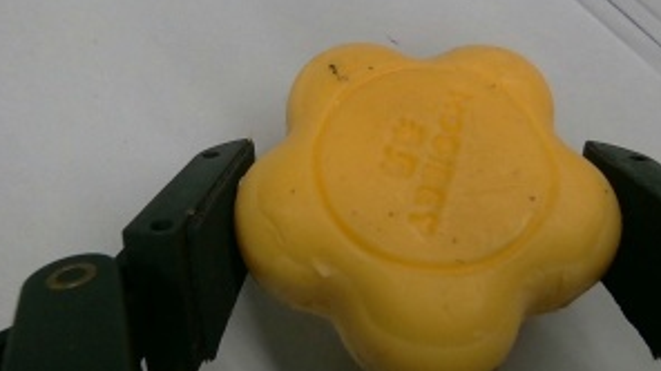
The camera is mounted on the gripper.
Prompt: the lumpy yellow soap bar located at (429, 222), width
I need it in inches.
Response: 2.0 inches.

